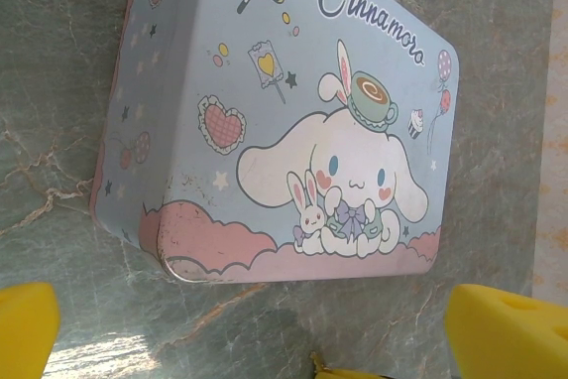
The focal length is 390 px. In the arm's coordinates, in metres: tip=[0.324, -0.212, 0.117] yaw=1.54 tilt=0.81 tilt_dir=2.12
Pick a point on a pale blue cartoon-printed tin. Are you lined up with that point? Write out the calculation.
Pale blue cartoon-printed tin: pixel (281, 97)
Where the gripper would land if it went straight down: (184, 271)
Offset right in the image ≈ 0.039 m
Offset up in the image ≈ 0.054 m
Image right, in the arm's axes = (cos(yaw), sin(yaw)) = (cos(1.54), sin(1.54)) = (0.031, 1.000)
Image up, in the arm's axes = (-sin(yaw), cos(yaw)) = (-1.000, 0.031)
Move = offset right · image right + offset up · image up = 0.039 · (0.031, 1.000) + 0.054 · (-1.000, 0.031) = (-0.053, 0.041) m
Goal = tip + move = (0.324, -0.212) + (-0.053, 0.041) = (0.271, -0.171) m
Distance to move = √((-0.053)² + 0.041²) = 0.067 m
Lined up (within 0.02 m)? 0.067 ≥ 0.02, so no
